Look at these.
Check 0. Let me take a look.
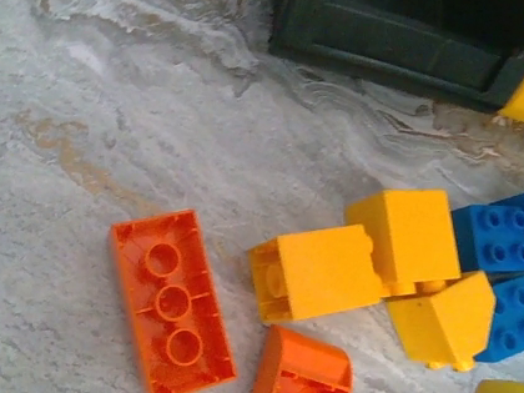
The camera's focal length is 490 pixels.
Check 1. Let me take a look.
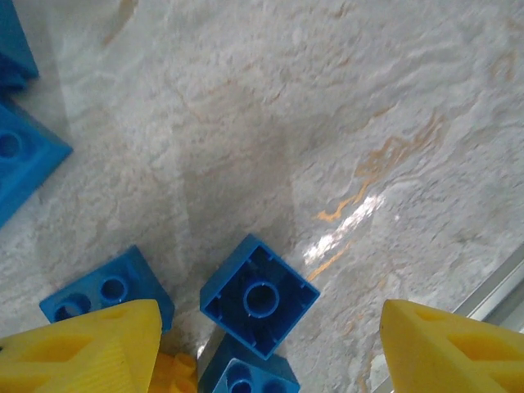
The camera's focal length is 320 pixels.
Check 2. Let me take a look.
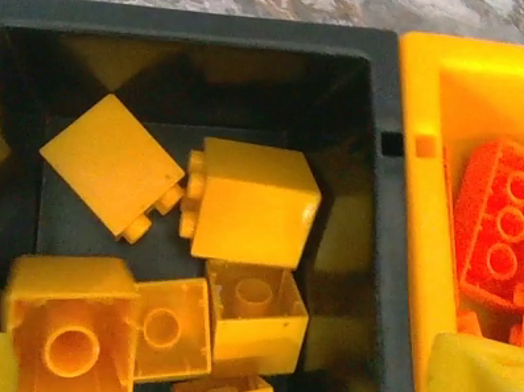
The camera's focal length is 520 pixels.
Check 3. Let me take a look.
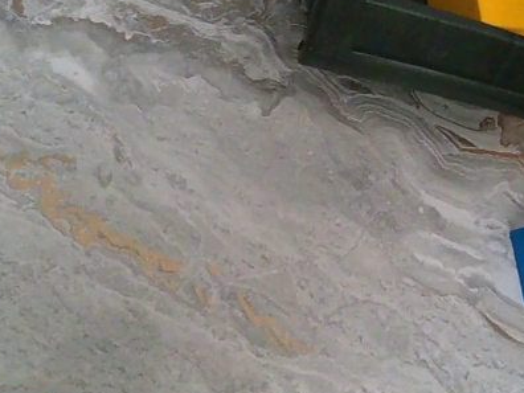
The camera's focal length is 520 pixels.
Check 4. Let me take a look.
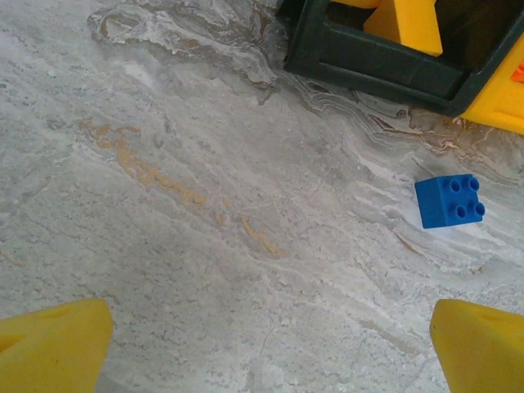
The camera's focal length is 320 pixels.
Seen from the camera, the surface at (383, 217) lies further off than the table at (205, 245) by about 38 mm.
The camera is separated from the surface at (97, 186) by 153 mm.
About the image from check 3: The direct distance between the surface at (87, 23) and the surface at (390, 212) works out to 131 mm.
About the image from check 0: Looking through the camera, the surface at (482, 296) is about 211 mm away.
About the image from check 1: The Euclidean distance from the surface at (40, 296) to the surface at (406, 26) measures 191 mm.
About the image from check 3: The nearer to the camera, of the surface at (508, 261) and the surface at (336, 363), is the surface at (336, 363).
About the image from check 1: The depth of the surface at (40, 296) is 120 mm.
